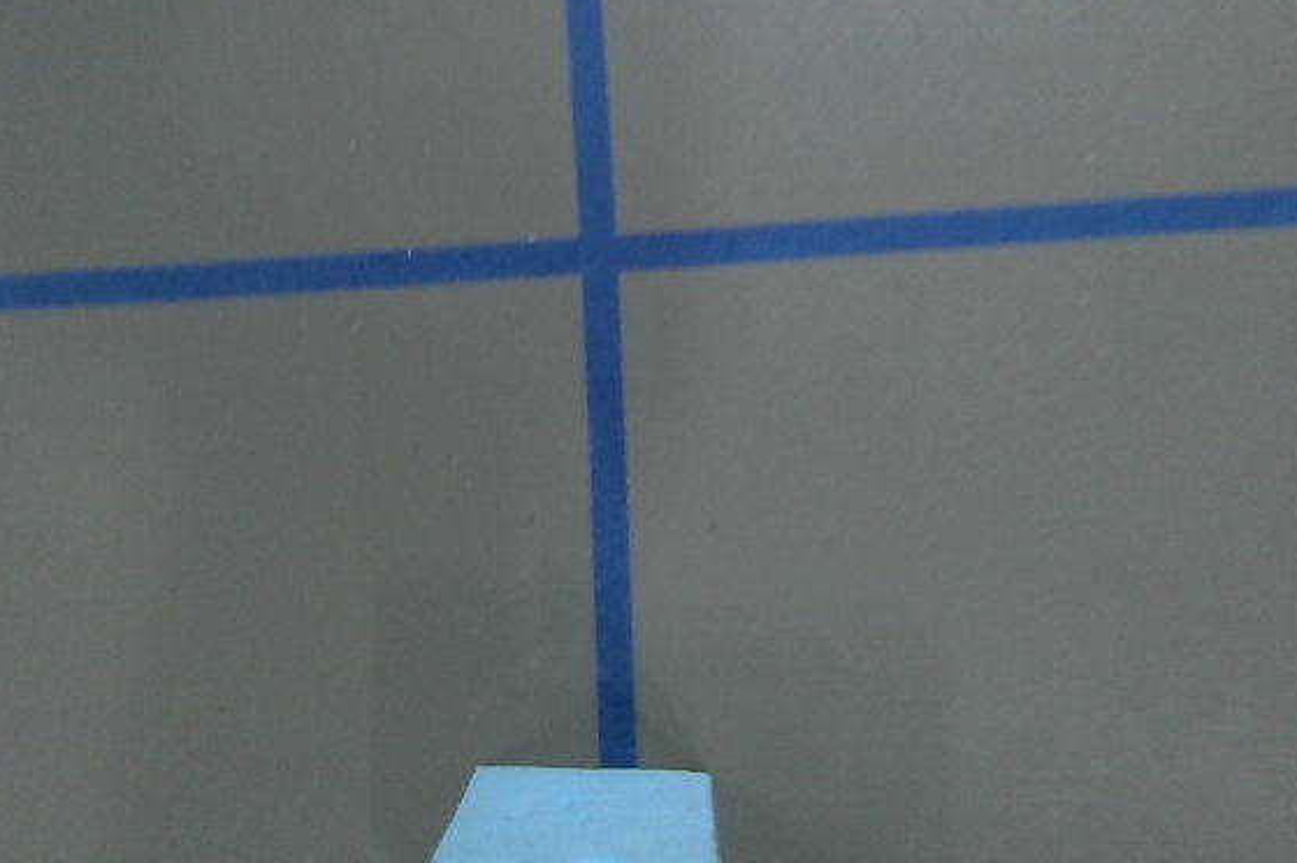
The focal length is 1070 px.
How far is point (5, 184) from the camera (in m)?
0.304
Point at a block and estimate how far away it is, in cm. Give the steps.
Position in the image: (523, 815)
Opposite edges: (455, 815), (713, 815)
Span in pixels = 713 − 455 = 258 px
Actual span ≈ 6.0 cm
Depth = focal length × actual span ÷ span in pixels = 1070 × 6.0 ÷ 258 = 24.9 cm
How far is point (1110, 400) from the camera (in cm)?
28.2
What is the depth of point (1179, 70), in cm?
28.8
